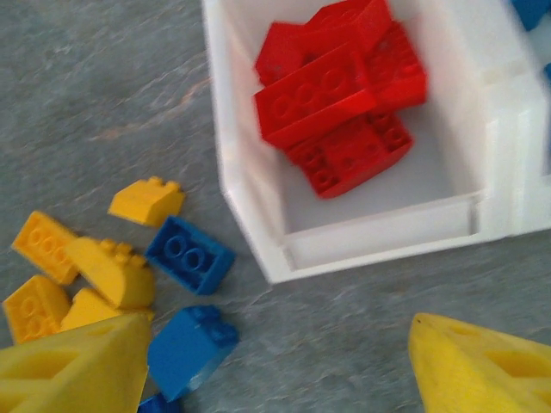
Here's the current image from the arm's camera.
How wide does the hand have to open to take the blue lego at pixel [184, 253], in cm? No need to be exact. 3 cm
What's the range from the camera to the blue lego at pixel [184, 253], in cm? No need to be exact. 21 cm
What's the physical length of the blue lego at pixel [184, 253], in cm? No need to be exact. 5 cm
